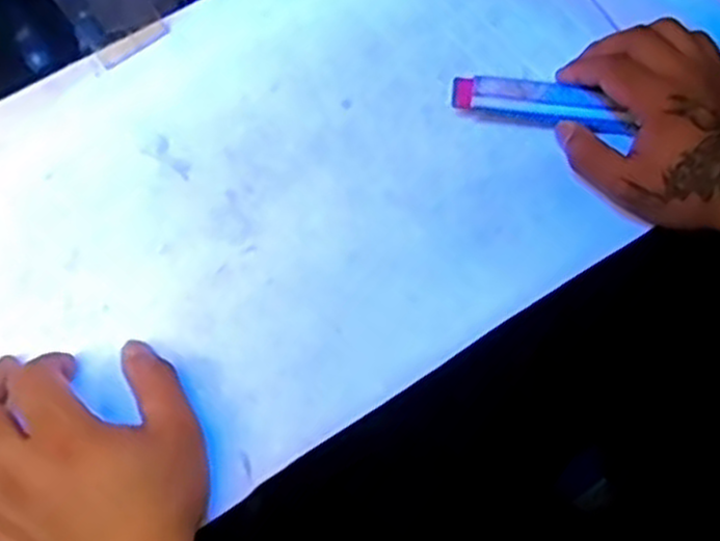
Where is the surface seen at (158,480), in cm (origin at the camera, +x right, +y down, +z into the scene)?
(-10.0, 10.5, 45.1)

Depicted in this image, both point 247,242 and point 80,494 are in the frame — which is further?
point 247,242

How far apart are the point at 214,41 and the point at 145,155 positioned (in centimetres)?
9.0

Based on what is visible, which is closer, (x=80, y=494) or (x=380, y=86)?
(x=80, y=494)

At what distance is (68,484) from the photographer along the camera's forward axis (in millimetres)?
431

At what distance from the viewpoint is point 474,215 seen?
511mm

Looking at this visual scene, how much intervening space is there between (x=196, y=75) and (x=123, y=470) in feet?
0.822

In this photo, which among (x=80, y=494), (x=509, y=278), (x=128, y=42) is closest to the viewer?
(x=80, y=494)

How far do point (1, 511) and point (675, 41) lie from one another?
45.0 centimetres

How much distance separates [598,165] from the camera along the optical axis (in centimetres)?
48.2

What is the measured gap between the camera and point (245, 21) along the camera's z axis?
560 millimetres

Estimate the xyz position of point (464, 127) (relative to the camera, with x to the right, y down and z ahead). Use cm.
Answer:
(6.7, -9.2, 52.3)

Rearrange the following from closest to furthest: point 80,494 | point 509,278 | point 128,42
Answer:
point 80,494 < point 509,278 < point 128,42

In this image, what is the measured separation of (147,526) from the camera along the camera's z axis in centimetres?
43.9

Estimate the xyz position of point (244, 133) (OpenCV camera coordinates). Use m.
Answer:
(-0.073, -0.088, 0.536)

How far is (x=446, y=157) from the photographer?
52.1 centimetres

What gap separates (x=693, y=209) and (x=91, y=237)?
361 millimetres

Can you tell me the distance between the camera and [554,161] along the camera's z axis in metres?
0.514

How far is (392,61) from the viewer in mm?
539

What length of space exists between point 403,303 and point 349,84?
0.150 meters

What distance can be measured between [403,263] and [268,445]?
0.129 metres

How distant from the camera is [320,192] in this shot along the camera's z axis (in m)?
0.520
